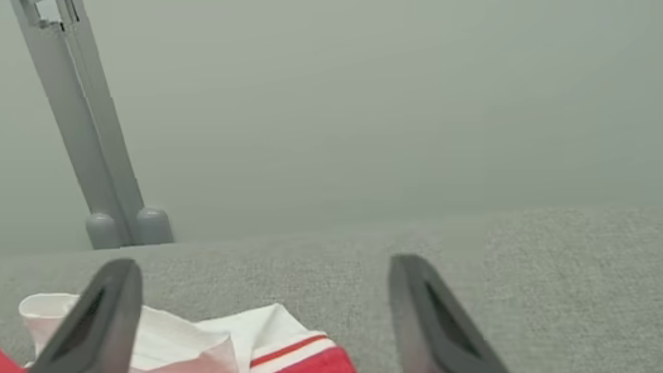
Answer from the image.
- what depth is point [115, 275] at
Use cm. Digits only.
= 9.7
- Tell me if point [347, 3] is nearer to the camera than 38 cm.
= no
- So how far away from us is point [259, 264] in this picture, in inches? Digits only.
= 15.6
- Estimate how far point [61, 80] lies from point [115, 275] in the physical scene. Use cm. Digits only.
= 64.2
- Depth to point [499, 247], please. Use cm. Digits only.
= 38.7
